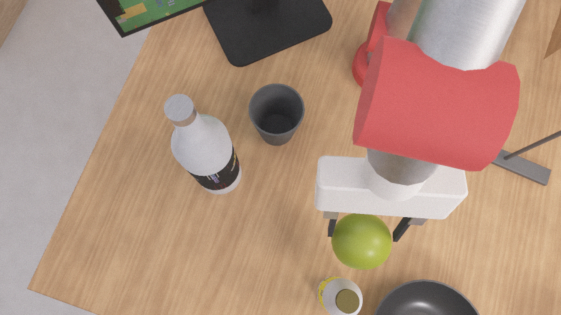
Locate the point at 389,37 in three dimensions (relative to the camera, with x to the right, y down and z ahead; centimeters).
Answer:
(7.1, -7.9, 25.8)

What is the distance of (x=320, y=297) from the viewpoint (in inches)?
23.18

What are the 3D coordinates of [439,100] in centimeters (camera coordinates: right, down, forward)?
(9.6, -3.5, 23.8)

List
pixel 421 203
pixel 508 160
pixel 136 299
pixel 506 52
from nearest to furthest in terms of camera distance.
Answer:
pixel 421 203 < pixel 136 299 < pixel 508 160 < pixel 506 52

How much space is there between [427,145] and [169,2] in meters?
0.51

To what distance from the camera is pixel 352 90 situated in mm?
734

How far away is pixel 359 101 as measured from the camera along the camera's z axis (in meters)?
0.31

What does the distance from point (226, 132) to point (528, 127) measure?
0.56 metres

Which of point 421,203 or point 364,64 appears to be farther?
point 364,64

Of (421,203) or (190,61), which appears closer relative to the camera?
(421,203)

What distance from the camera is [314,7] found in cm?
76.9

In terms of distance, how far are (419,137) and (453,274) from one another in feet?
1.61

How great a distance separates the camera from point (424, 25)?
25.1 cm

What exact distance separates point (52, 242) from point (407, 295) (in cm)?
58.7

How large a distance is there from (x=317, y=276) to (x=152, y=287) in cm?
27.0

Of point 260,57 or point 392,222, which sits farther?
point 260,57

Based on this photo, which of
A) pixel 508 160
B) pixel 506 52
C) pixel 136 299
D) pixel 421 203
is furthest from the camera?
pixel 506 52

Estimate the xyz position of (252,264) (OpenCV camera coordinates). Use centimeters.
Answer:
(-4.6, 17.7, 65.2)

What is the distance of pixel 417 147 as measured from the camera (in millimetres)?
257

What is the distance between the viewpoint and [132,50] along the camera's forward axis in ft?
4.68

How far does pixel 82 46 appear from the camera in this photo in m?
1.43

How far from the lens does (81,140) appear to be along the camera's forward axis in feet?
4.39

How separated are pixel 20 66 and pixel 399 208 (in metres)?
1.50
